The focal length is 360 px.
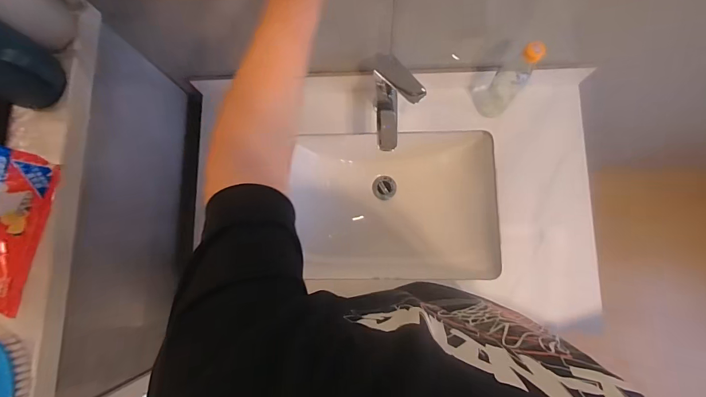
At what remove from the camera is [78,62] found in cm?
48.2

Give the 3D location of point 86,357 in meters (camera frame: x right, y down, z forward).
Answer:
(-0.383, 0.229, 0.512)

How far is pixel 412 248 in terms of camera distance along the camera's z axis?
2.653 ft

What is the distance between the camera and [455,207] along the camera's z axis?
0.786 metres

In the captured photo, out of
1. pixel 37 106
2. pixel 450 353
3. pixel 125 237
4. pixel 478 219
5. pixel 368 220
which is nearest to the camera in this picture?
pixel 450 353

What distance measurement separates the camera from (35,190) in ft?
1.399

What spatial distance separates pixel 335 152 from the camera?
2.695 feet

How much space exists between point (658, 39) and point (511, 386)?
1400mm

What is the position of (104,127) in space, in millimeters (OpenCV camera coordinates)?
(-378, -107, 541)

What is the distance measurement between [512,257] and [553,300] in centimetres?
10.2

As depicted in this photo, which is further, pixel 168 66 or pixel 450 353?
pixel 168 66

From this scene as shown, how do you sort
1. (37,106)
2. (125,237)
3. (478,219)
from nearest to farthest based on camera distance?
(37,106)
(125,237)
(478,219)

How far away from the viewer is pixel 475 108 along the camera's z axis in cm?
74.8

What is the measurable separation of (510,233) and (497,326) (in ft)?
1.211

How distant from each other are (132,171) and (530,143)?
0.764 m

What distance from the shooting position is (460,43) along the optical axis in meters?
0.676

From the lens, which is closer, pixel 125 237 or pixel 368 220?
pixel 125 237

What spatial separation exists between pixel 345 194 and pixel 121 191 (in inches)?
17.30

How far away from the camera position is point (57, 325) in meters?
0.441

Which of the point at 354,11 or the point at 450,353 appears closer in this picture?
the point at 450,353

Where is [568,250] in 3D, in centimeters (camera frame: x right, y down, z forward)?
(40.7, 9.9, 67.1)

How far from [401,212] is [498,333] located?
0.488m

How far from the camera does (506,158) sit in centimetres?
73.0
